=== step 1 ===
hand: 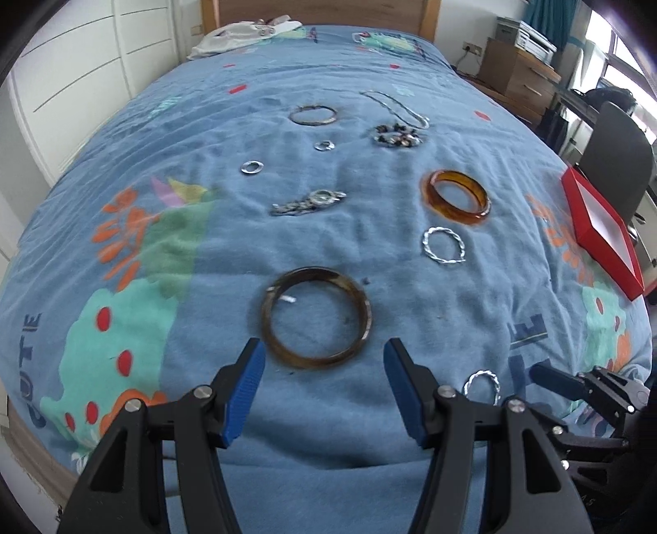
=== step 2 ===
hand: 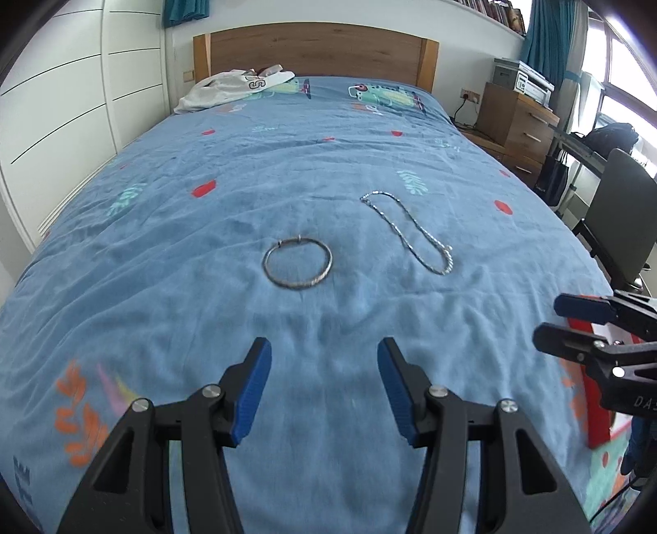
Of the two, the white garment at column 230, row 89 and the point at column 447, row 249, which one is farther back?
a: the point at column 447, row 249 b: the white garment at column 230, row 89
b
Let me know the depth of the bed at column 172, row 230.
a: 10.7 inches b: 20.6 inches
a
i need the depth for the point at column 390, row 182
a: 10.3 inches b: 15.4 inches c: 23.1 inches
b
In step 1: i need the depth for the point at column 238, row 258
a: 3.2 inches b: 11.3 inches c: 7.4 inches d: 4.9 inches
c
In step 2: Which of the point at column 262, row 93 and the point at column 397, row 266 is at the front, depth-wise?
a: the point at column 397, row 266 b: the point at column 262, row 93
a
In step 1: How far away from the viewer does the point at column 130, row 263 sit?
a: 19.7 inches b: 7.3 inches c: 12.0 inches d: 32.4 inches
b
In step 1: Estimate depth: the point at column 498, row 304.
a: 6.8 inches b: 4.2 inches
a
